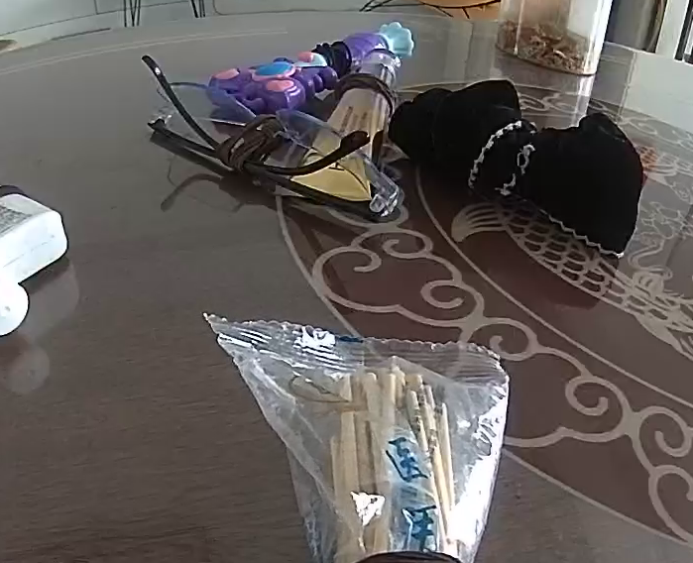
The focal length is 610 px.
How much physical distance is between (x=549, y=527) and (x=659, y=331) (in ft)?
0.298

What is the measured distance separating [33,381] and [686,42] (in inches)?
113.69

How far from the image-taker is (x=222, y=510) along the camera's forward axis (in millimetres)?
115

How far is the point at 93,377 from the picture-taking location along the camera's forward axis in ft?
0.465

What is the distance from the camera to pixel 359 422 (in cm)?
9.6

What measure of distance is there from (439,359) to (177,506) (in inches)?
2.37

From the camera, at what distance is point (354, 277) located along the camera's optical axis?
0.593ft

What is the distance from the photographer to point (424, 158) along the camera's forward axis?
21.2cm

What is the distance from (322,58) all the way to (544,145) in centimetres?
11.9

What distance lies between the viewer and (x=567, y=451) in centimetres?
13.6

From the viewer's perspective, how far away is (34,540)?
10.4 centimetres

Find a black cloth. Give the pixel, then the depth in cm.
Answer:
(519, 161), 18.8 cm

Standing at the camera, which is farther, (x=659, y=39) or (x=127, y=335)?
(x=659, y=39)

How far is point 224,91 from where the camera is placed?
240 millimetres

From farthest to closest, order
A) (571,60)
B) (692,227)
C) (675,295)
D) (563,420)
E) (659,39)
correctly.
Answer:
1. (659,39)
2. (571,60)
3. (692,227)
4. (675,295)
5. (563,420)

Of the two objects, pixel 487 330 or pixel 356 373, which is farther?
pixel 487 330

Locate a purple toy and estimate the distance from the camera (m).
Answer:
(312,66), 0.257 m

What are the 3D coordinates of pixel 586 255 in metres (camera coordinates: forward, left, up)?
(0.206, -0.084, 0.013)

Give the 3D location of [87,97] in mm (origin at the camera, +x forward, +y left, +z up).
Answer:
(305, 134, 108)
